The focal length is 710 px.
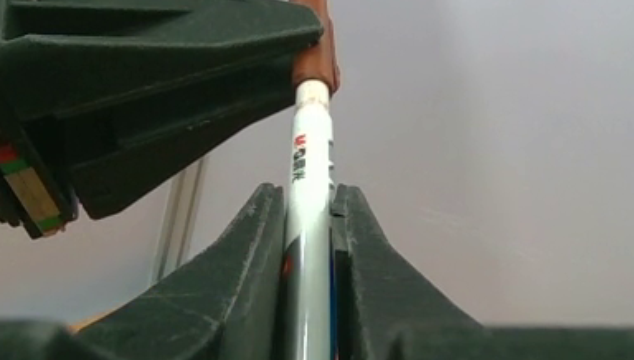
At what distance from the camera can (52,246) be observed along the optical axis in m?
0.824

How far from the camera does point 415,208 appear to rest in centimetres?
79.9

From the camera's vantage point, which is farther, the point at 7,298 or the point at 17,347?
the point at 7,298

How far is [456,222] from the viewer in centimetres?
77.5

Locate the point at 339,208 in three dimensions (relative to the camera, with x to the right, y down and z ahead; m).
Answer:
(0.004, 0.005, 0.129)

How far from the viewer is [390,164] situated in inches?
31.81

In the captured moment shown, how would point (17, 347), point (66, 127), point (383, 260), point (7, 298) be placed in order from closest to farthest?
point (17, 347) < point (383, 260) < point (66, 127) < point (7, 298)

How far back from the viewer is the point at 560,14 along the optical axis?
67.9cm

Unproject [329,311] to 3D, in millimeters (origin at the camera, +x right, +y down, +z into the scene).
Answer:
(2, 21, 117)

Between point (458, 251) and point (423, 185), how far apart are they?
81 millimetres

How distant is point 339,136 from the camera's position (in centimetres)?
83.9

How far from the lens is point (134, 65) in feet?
0.573

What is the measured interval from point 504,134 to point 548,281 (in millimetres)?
156

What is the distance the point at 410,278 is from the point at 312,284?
0.028 meters

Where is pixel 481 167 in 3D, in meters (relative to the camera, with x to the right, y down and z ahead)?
(0.175, -0.014, 0.750)

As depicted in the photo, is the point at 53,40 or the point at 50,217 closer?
the point at 53,40

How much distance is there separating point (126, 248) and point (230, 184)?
0.153 meters

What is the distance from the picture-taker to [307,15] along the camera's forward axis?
187 millimetres

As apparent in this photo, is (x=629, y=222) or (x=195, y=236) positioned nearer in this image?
(x=629, y=222)

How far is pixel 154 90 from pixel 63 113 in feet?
0.075

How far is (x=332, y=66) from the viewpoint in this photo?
190 millimetres

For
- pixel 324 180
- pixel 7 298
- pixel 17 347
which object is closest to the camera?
pixel 17 347

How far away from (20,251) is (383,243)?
0.759 meters
